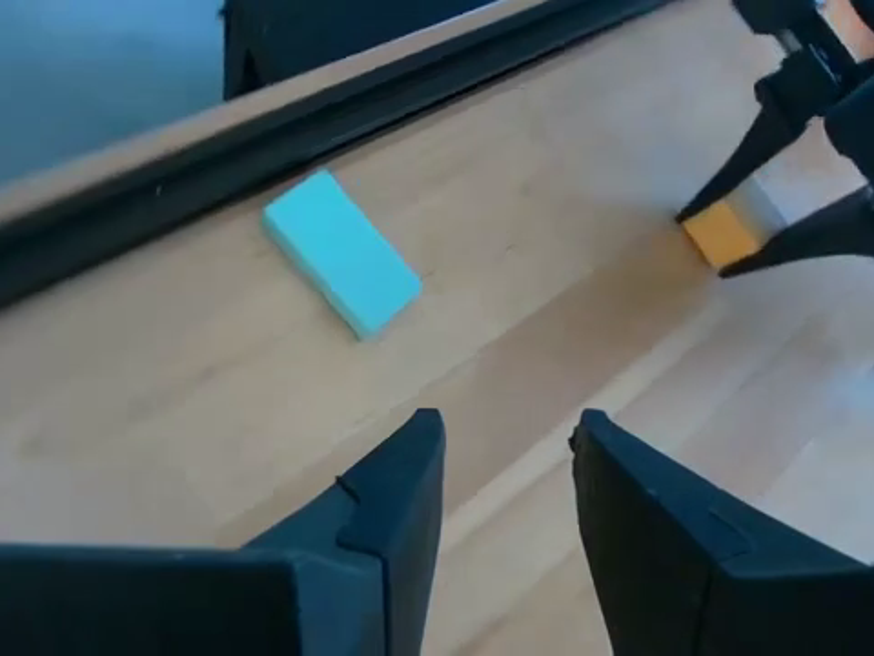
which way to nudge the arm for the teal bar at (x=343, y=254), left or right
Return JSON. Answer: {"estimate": "left"}
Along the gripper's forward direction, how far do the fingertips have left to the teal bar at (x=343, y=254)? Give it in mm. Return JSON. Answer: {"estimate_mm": 126}
